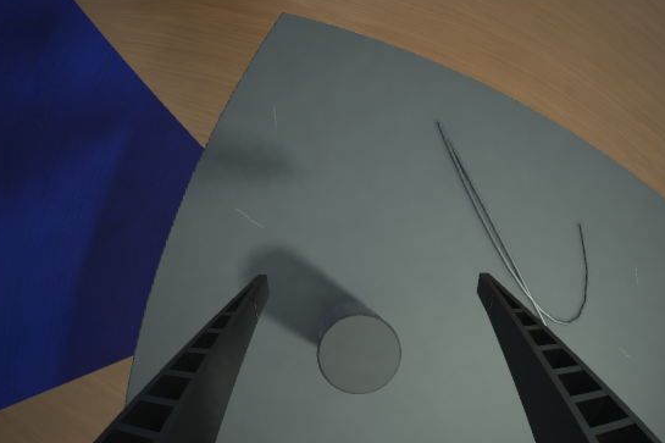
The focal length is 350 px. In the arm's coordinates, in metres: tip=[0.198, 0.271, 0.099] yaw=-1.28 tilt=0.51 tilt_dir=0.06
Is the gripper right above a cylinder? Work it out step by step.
Cylinder: pixel (356, 349)
Where the gripper would land: (351, 279)
Error right in the image ≈ -0.003 m
Error up in the image ≈ -0.035 m
Image right, in the arm's axes = (cos(yaw), sin(yaw)) = (cos(-1.28), sin(-1.28)) = (0.287, -0.958)
Image up, in the arm's axes = (-sin(yaw), cos(yaw)) = (0.958, 0.287)
Move = error right × image right + error up × image up = -0.003 × (0.287, -0.958) + (-0.035) × (0.958, 0.287) = (-0.034, -0.007) m
Target = tip + move = (0.198, 0.271) + (-0.034, -0.007) = (0.164, 0.264) m
Distance to move = √((-0.034)² + (-0.007)²) = 0.035 m
Lined up (within 0.02 m)? 0.035 ≥ 0.02, so no
